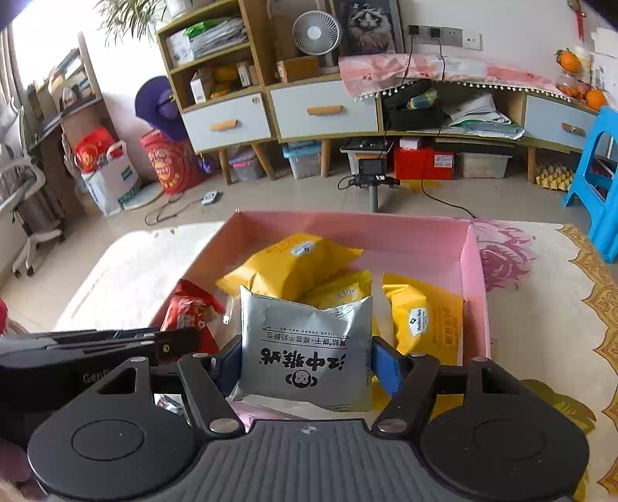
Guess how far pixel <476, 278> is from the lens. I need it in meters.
0.198
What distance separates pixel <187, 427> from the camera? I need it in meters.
0.052
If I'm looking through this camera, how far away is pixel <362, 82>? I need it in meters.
0.766
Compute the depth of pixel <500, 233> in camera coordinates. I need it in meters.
0.276
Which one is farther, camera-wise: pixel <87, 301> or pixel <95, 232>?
pixel <95, 232>
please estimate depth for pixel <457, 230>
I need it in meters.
0.241
